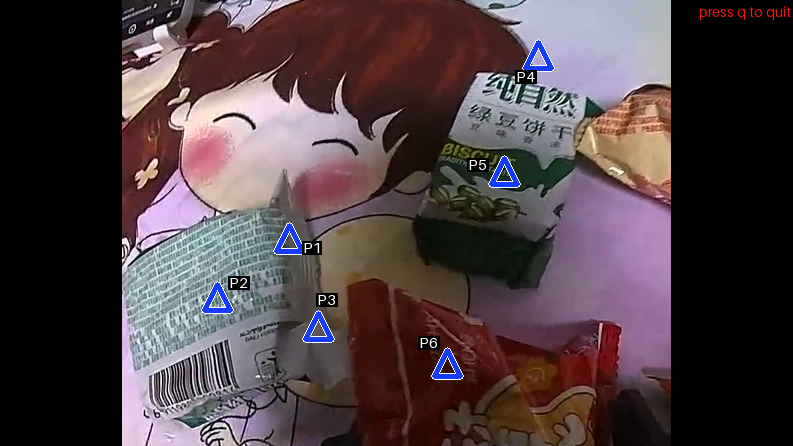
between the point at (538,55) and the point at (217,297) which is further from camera point at (538,55)
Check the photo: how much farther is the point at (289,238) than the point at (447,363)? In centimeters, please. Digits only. 2.7
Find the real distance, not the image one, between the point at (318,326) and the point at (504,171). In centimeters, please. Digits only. 7.0
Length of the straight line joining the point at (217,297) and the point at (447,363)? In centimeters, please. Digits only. 6.5
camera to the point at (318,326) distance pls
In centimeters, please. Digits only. 11.9
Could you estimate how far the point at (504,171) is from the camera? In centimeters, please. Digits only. 12.3
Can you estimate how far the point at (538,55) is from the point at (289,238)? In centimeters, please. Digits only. 12.7
